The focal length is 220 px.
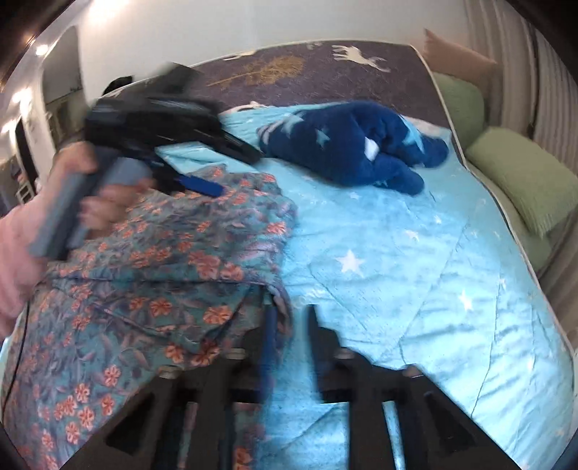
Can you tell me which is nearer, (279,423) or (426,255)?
(279,423)

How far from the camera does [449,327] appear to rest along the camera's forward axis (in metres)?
0.144

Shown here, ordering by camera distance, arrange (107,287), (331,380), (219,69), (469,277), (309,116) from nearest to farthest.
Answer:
1. (331,380)
2. (107,287)
3. (469,277)
4. (309,116)
5. (219,69)

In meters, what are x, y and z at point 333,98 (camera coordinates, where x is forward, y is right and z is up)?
(0.654, 0.155, 0.558)

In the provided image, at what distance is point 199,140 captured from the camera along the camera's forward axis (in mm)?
147

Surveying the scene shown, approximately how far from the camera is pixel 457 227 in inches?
10.52

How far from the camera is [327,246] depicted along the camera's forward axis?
7.91 inches

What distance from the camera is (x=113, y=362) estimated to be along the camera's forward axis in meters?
0.109

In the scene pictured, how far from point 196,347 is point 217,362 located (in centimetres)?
6.0

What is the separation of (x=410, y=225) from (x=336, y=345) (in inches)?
8.39

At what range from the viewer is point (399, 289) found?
16.8 cm

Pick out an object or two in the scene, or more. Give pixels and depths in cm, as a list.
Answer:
- dark blue plush blanket [354,145]: 23.7 cm
- light blue star-print quilt [415,253]: 20.5 cm

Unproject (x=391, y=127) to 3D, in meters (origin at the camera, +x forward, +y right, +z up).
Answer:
(0.221, 0.124, 0.154)

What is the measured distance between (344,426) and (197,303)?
123 millimetres

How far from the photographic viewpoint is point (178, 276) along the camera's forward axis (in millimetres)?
159

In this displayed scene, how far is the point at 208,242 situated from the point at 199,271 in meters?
0.038

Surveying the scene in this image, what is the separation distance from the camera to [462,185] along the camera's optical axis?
1.268ft

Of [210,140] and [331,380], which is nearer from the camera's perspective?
[331,380]
